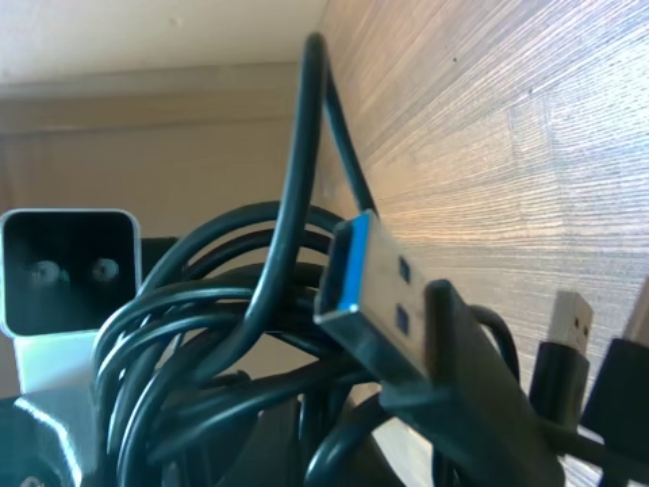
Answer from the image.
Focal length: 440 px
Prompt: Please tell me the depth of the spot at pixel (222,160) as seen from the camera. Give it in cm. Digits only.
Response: 86.8

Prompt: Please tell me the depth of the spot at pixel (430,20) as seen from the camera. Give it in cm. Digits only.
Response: 39.8

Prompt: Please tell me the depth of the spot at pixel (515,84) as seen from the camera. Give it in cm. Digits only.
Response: 30.2

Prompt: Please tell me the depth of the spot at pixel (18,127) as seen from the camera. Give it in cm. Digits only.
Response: 80.1

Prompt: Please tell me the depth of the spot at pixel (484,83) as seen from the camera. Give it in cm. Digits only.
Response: 33.7

